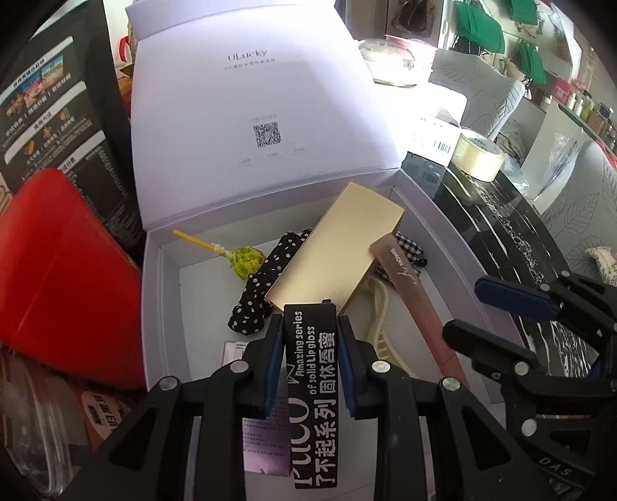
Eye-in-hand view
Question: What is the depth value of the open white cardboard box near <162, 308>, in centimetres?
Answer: 14.2 centimetres

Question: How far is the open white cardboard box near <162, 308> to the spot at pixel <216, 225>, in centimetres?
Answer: 7.6 centimetres

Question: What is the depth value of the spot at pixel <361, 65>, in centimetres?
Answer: 16.6 centimetres

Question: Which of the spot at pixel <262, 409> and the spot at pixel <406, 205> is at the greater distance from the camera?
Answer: the spot at pixel <406, 205>

